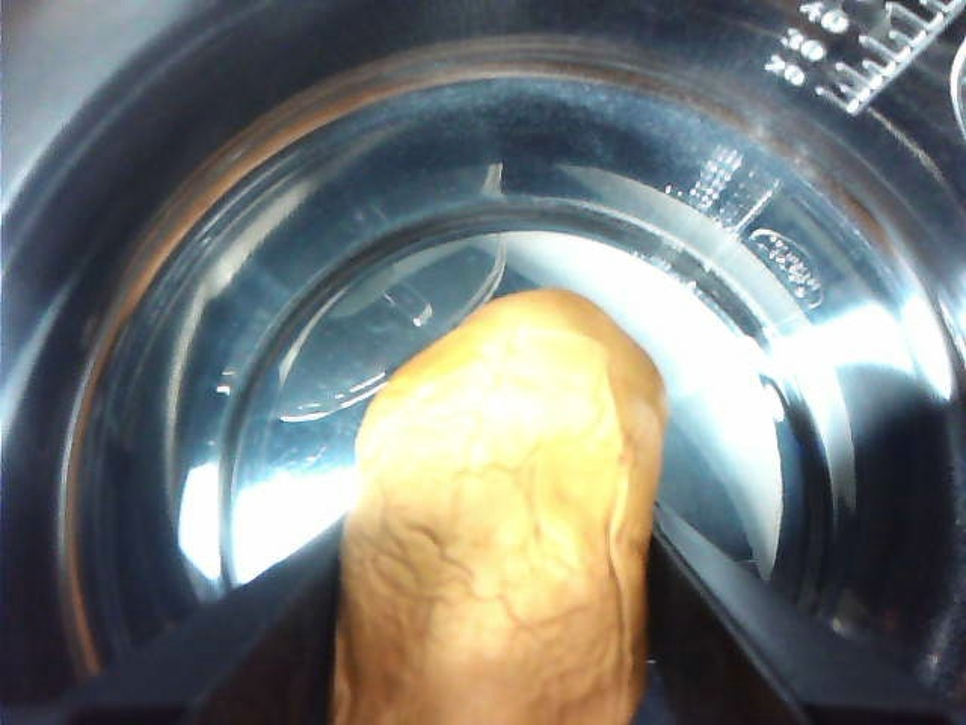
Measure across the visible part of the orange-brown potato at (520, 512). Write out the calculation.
Actual size ≈ 4.3 cm
Edges: (353, 499), (652, 524)
Size in pixels = sqrt((652 - 353)^2 + (524 - 499)^2) = 300 px
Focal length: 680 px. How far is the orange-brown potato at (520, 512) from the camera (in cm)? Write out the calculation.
Distance = focal length * actual size / size in pixels = 680 * 4.3 / 300 = 9.7 cm
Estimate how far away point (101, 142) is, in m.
0.126
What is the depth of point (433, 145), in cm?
15.7
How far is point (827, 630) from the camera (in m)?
0.081
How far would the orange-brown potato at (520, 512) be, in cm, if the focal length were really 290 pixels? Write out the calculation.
Distance = focal length * actual size / size in pixels = 290 * 4.3 / 300 = 4.2 cm
